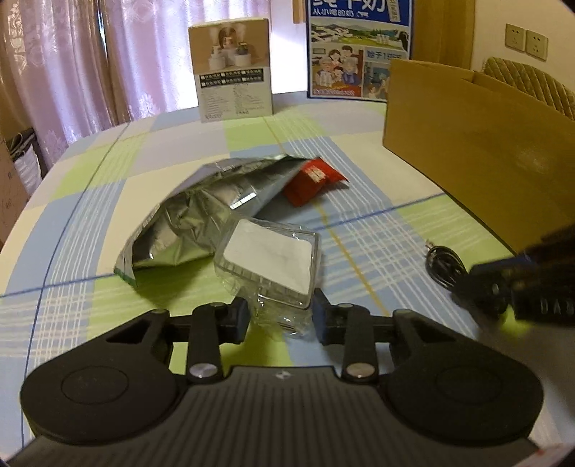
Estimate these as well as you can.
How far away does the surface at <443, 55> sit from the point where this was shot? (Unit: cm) 59.6 cm
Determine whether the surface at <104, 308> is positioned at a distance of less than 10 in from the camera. Yes
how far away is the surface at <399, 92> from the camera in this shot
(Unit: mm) 269 mm
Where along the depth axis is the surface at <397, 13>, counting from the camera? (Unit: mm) 358 mm
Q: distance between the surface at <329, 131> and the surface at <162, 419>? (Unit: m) 0.396 m
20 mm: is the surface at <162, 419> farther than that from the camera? Yes
